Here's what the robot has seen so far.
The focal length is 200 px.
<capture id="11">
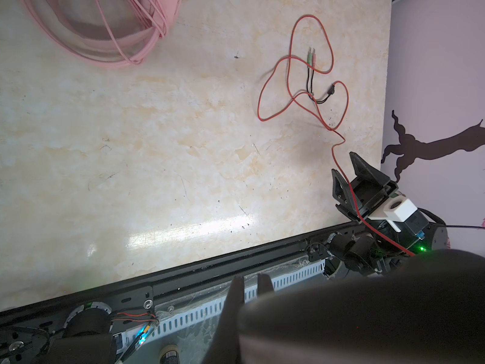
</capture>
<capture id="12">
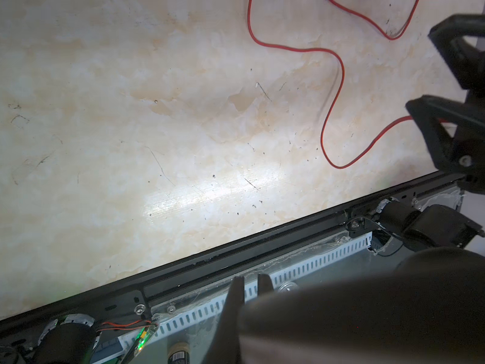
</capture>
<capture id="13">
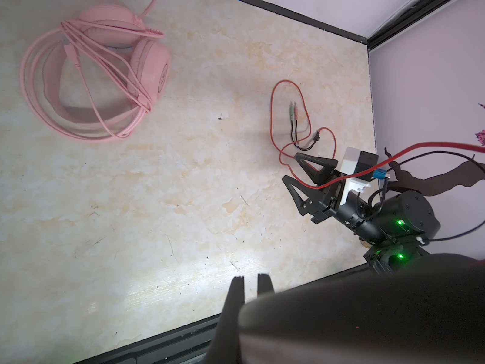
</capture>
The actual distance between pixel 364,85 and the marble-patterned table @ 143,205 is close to 77.2 cm.
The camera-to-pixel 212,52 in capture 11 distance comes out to 40.8 cm.
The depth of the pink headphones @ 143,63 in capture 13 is 32.2 cm.
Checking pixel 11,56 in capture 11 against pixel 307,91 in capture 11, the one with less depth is pixel 11,56 in capture 11.
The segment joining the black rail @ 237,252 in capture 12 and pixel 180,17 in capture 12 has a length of 34.2 cm.
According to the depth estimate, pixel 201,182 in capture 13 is 45.5 cm from the camera.
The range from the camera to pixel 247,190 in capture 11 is 48.7 cm.
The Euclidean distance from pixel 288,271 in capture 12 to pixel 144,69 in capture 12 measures 40.6 cm.
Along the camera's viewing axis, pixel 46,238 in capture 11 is 33.5 cm out.
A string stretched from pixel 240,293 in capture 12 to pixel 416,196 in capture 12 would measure 59.2 cm.
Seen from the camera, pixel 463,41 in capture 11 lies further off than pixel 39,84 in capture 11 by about 23.9 cm.
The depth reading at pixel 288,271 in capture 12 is 41.8 cm.
